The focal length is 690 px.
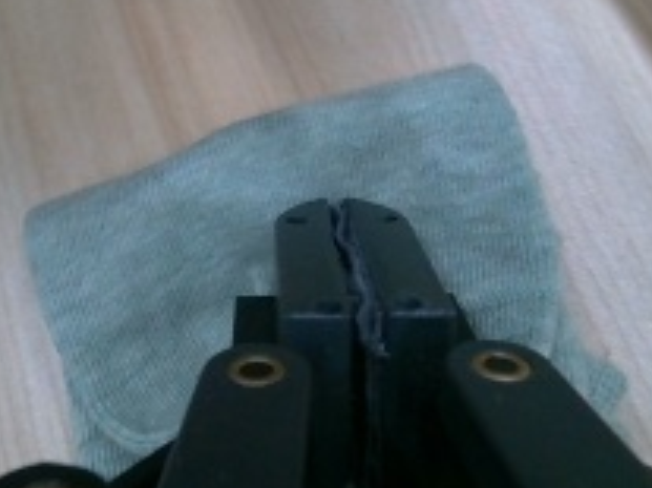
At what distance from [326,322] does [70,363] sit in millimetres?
69

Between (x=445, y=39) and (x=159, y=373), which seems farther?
(x=445, y=39)

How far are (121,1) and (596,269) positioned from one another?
10.9cm

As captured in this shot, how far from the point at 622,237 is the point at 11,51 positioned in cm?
12.6

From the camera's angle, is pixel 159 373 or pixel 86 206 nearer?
pixel 159 373

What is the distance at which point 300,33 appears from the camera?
13.8 cm

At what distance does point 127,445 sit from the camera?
10.3cm

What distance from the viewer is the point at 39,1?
0.144m

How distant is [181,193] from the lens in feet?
0.393

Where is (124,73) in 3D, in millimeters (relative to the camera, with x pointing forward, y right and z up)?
(137, -42, 35)

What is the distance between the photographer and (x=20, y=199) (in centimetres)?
13.0

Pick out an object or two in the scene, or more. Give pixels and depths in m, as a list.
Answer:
- cloth (240,212): 0.113 m

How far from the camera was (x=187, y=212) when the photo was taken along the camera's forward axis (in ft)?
0.381

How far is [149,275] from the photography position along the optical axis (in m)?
0.115

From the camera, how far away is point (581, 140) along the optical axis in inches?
5.02

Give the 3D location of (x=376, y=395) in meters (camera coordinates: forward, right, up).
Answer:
(0.069, 0.005, -0.015)

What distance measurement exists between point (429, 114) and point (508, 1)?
1.35 inches
